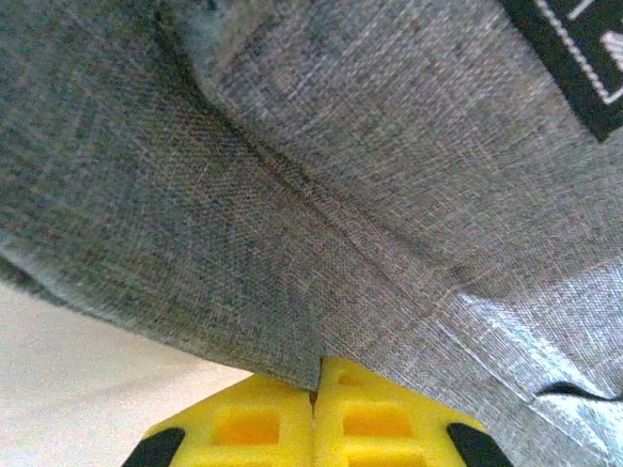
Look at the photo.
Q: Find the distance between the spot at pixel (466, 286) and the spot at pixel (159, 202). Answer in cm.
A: ~7.0 cm
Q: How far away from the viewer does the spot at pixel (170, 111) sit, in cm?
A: ~6.4 cm
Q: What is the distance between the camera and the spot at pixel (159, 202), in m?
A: ~0.064 m
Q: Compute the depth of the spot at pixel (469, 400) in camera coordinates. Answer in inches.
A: ~4.2 in
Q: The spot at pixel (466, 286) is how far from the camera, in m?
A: ~0.097 m
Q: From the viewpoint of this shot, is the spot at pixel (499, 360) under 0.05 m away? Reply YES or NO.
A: NO
